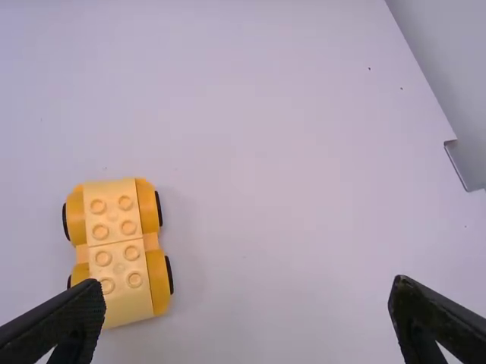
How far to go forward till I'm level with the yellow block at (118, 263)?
About 0.066 meters.
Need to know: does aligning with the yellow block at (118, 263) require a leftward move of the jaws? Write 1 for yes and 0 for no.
1
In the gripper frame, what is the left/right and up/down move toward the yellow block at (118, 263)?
Left by 0.075 meters / down by 0.045 meters.
